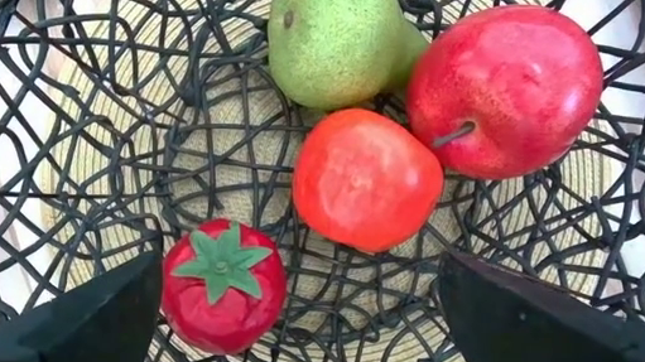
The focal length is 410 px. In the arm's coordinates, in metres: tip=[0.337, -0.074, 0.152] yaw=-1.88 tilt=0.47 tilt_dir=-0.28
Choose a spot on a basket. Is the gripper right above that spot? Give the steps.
Basket: pixel (109, 135)
Where the gripper would land: (285, 258)
Error right in the picture ≈ -0.098 m
Error up in the picture ≈ 0.067 m
Picture right, in the arm's axes = (cos(yaw), sin(yaw)) = (cos(-1.88), sin(-1.88)) = (-0.304, -0.953)
Picture up, in the arm's axes = (-sin(yaw), cos(yaw)) = (0.953, -0.304)
Move = error right × picture right + error up × picture up = -0.098 × (-0.304, -0.953) + 0.067 × (0.953, -0.304) = (0.094, 0.073) m
Goal = tip + move = (0.337, -0.074) + (0.094, 0.073) = (0.431, -0.001) m
Distance to move = √(0.094² + 0.073²) = 0.119 m
Lined up (within 0.02 m)? 0.119 ≥ 0.02, so no
